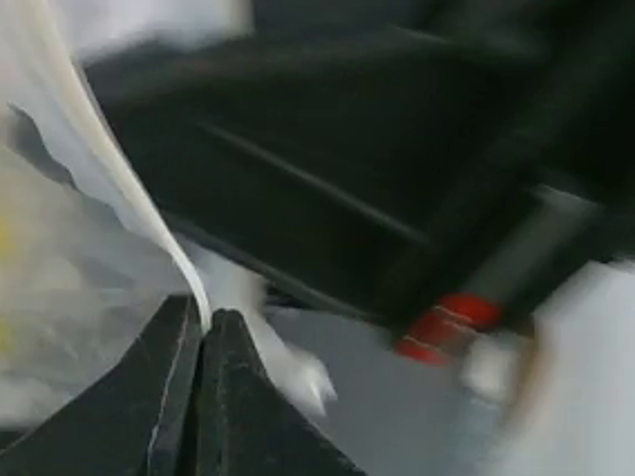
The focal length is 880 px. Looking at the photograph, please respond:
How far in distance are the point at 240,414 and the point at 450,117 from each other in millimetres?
83

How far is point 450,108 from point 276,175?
0.03 meters

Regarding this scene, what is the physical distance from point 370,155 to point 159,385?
0.07 meters

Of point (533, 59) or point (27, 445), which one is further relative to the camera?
point (533, 59)

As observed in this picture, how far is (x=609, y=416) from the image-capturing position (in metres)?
2.42

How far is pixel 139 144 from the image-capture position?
0.516 feet

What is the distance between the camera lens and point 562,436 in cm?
243.8

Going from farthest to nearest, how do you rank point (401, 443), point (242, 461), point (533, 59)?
point (401, 443), point (533, 59), point (242, 461)

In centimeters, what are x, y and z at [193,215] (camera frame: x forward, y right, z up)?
(16.8, -2.4, 0.4)

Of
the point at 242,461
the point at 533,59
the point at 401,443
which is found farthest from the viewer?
the point at 401,443

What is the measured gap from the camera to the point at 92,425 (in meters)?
0.09

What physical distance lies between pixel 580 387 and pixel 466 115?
8.151ft

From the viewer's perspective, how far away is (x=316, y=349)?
2.139 ft

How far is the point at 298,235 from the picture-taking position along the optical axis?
0.570 feet

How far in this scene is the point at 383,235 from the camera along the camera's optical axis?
17.1cm

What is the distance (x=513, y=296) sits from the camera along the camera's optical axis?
16.8cm

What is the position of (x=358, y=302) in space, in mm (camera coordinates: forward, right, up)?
(178, 8, -13)

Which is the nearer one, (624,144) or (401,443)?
(624,144)

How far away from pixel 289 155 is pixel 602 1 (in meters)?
0.06

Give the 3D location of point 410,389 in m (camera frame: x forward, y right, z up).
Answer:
(0.781, 0.080, -0.133)

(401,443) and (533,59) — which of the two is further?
(401,443)

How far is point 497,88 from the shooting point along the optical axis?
0.15 meters

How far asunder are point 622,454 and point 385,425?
1.80 m
